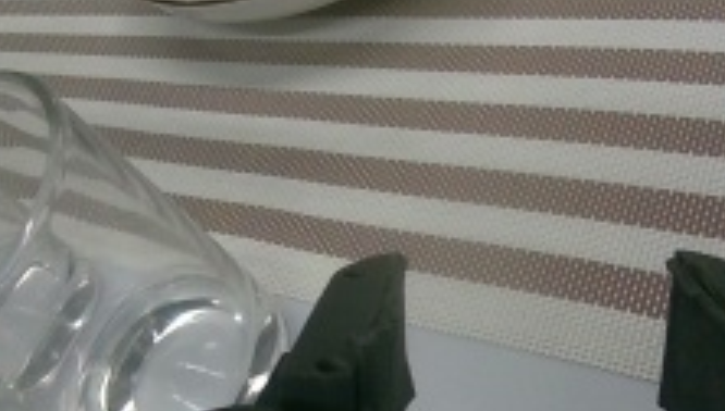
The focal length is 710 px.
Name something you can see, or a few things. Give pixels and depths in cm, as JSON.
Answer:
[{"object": "placemat", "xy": [566, 76], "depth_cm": 20.1}]

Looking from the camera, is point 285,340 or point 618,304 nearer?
point 618,304

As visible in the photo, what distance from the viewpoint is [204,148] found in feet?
0.841

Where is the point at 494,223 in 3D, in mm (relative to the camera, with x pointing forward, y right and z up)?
(185, 35, -5)

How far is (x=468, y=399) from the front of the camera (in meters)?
0.162

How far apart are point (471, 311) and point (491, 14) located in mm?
104

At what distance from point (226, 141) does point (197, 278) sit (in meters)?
0.067

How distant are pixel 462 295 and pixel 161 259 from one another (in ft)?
0.260

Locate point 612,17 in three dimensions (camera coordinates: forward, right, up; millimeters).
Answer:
(206, 74, 56)

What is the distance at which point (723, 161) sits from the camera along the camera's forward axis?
6.48 inches

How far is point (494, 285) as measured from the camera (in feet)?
0.575

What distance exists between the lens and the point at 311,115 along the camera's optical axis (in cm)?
24.0

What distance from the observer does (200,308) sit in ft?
0.678

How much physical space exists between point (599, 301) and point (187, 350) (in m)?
0.114

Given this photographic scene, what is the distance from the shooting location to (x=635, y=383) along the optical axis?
14.6 centimetres

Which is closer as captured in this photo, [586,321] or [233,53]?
[586,321]

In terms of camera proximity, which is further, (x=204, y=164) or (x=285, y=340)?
(x=204, y=164)

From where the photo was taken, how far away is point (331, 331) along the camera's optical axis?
0.275 feet
